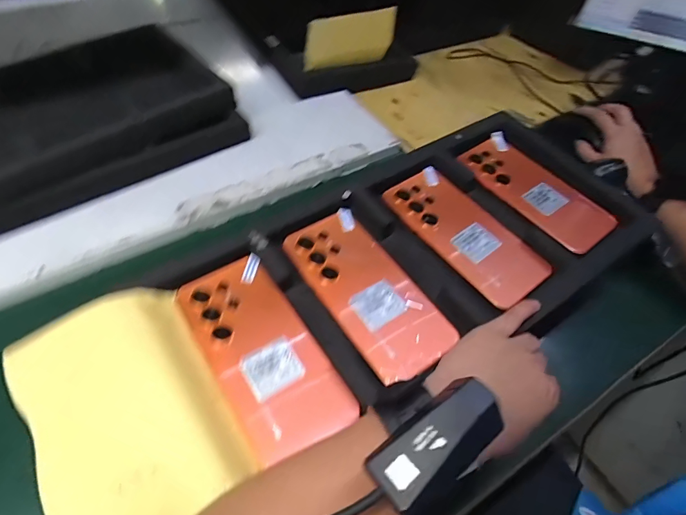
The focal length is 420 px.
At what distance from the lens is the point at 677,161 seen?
591 millimetres

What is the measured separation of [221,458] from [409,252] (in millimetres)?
235

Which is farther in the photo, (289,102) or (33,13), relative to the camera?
(33,13)

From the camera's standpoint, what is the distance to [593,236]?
41.6cm

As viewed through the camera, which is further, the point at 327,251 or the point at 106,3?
the point at 106,3

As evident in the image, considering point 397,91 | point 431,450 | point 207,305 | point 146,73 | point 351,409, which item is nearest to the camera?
point 431,450

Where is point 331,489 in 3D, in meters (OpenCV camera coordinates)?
(-0.006, 0.124, 0.223)

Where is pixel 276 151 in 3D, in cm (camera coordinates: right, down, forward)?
(-10.6, -16.8, 66.3)

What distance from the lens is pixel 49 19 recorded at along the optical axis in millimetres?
736

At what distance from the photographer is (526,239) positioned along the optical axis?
0.419m

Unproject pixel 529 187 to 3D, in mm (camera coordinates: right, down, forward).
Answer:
(204, -77, 455)

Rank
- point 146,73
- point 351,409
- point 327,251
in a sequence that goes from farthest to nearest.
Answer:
point 146,73 > point 327,251 > point 351,409

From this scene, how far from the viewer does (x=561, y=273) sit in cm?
38.4

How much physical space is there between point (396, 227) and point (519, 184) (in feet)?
0.517

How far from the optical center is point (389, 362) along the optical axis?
12.97 inches

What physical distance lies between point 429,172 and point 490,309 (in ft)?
0.558

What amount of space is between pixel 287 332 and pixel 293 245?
0.088 m

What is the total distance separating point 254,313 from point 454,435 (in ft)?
0.657

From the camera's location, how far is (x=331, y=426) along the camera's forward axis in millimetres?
297

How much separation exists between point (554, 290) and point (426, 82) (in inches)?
18.12

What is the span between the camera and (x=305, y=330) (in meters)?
0.341

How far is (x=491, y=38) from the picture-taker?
771 mm

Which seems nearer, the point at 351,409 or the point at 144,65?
the point at 351,409
